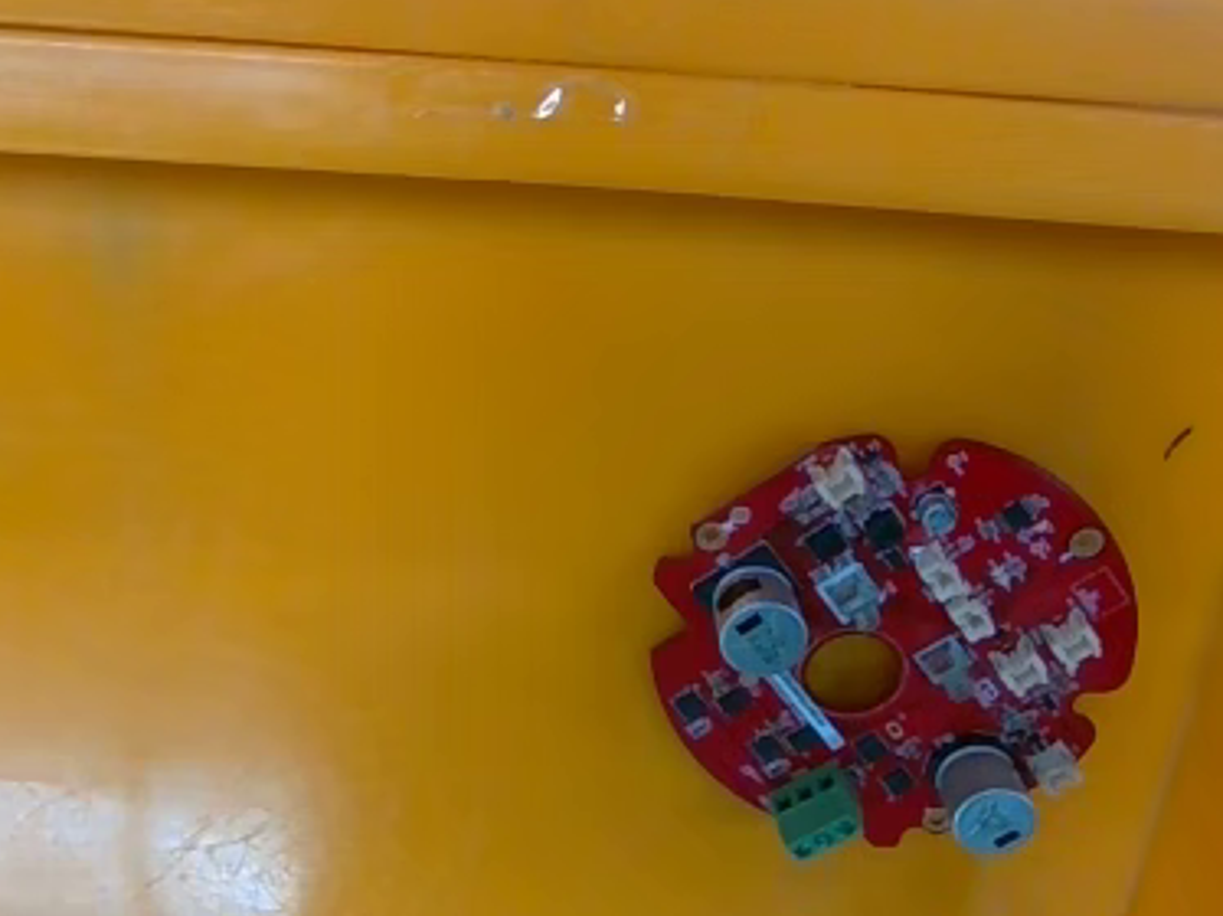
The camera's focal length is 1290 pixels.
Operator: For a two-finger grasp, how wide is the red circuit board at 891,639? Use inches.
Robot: about 3.6 inches
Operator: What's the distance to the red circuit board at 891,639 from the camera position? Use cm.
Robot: about 25.3 centimetres
